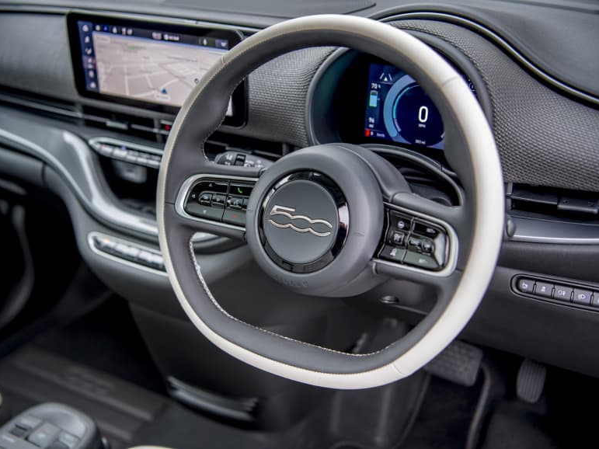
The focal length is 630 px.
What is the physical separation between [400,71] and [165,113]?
0.50m

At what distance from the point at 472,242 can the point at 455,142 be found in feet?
0.37

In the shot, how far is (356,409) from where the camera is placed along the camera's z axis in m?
1.63

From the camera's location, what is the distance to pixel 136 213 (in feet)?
4.24

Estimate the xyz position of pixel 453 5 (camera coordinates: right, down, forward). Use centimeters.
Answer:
(23, -33, 95)

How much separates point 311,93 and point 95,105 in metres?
0.55

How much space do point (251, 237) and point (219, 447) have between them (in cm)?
88

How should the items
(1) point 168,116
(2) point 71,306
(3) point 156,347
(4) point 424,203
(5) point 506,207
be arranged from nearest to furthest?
(4) point 424,203 → (5) point 506,207 → (1) point 168,116 → (3) point 156,347 → (2) point 71,306

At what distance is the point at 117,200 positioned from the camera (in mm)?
1331

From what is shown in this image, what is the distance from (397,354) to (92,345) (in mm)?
1410

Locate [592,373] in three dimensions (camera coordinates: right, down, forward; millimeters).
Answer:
(491, 250, 1063)

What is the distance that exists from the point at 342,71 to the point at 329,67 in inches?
1.5

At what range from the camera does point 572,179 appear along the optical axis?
2.92 feet

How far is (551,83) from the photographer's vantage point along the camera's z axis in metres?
0.91

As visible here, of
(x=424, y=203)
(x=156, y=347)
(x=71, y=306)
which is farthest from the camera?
(x=71, y=306)

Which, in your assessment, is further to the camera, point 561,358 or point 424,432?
point 424,432

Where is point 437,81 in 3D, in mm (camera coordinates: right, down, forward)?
(150, -155, 686)

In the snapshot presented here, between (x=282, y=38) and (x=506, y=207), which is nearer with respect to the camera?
(x=282, y=38)

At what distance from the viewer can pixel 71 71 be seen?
1.36 metres

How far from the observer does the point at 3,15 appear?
1.50m

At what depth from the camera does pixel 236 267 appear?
116 centimetres

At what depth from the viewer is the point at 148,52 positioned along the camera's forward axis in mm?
1205

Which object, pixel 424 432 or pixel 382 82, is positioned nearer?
pixel 382 82
